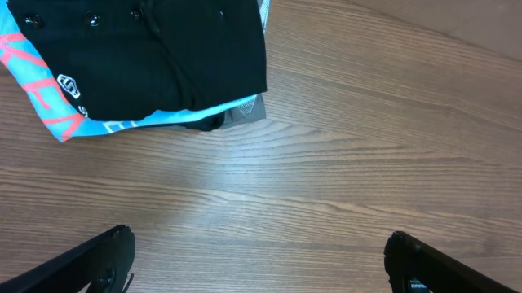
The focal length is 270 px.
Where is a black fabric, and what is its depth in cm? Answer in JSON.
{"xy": [176, 60], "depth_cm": 25.1}
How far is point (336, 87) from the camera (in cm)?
47.4
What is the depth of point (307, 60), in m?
0.460
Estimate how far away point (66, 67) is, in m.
0.224
